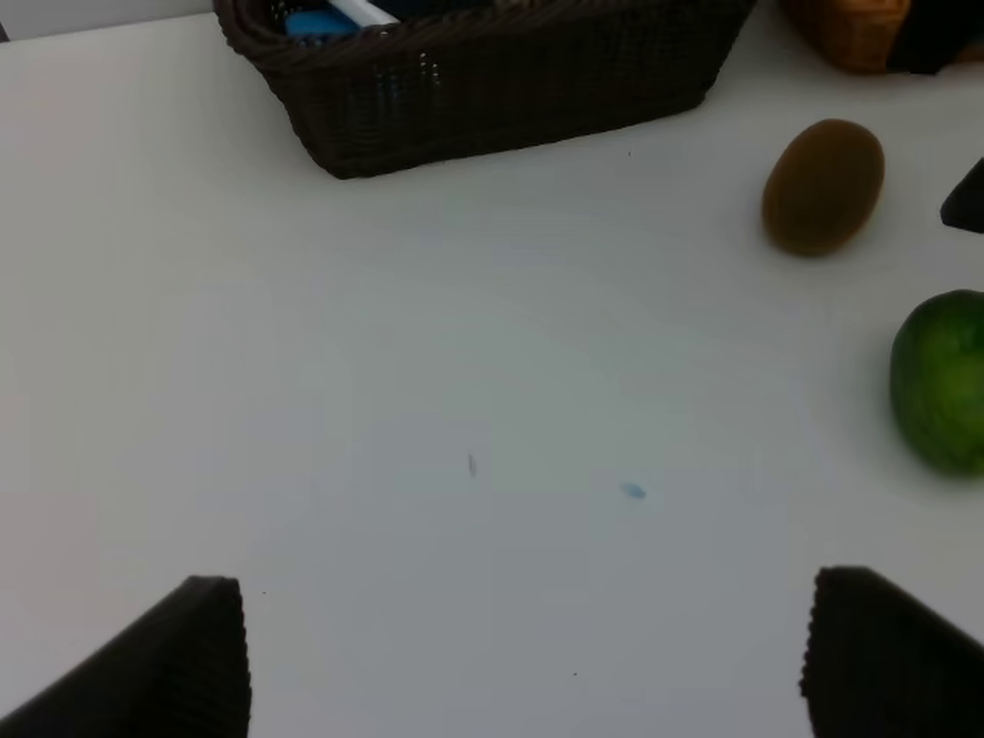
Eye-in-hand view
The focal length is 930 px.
**Gripper-frame vertical error to the dark brown basket at column 466, row 83? (in millimeters) Format: JSON Count up as positive.**
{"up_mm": 24}

**How far should the end effector advance along its axis to be level with the green fruit? (in millimeters) Format: JSON**
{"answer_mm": 256}

**How far must the arm move sideways so the gripper is aligned with the green fruit? (in millimeters) Format: JSON Count left as positive.**
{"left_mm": -178}

**Is the brown kiwi less than 170 mm from where the fingers end? Format: JSON**
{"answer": false}

**How far forward must the end effector still travel before its fingertips draw level with the dark brown basket at column 466, row 83? (in millimeters) Format: JSON**
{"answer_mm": 396}

**Looking down from my wrist, is the dark brown basket at column 466, row 83 off to my left? Format: JSON**
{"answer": true}

